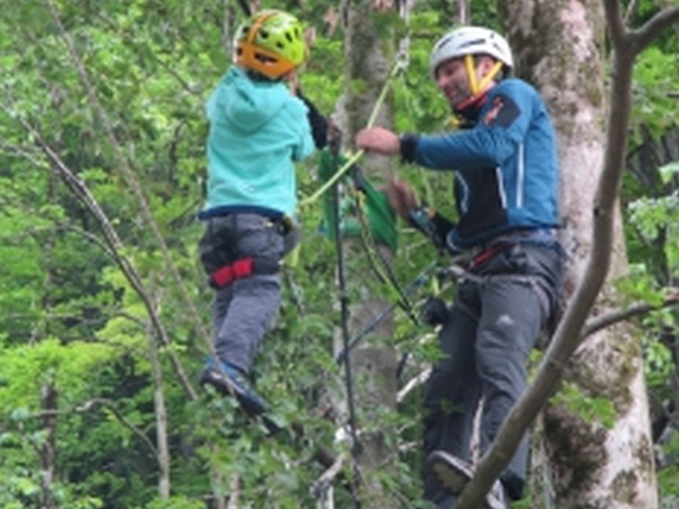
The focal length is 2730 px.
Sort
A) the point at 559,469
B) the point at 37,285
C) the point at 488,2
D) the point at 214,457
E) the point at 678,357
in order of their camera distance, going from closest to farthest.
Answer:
the point at 214,457 < the point at 559,469 < the point at 488,2 < the point at 678,357 < the point at 37,285

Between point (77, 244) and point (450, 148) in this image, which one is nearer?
point (450, 148)

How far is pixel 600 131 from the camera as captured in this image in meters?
10.3

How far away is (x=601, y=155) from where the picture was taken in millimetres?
10237

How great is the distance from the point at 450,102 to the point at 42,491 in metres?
21.5

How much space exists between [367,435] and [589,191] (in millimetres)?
1248

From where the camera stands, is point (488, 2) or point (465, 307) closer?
point (465, 307)

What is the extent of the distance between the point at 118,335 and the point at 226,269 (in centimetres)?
2232

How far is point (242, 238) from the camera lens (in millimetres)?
9494

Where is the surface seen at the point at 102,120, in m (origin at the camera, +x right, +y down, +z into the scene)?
(-0.60, -0.34, 6.93)

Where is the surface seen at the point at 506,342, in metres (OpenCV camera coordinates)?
(0.55, 0.29, 9.00)

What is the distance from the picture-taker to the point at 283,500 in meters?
8.62

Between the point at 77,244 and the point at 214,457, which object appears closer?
the point at 214,457

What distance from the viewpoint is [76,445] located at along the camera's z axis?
153 feet

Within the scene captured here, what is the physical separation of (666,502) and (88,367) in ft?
24.7

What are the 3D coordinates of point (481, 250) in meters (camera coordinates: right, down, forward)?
(0.50, -0.01, 9.58)

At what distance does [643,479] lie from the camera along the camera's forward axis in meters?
9.61

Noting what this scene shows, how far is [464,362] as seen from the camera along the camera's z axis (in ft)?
32.8

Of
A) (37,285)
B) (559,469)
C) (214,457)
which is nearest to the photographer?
(214,457)

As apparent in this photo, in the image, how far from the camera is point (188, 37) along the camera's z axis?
12.9m

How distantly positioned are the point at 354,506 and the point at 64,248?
3429 centimetres

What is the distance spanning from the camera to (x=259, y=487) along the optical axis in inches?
357

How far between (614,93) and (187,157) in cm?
1269
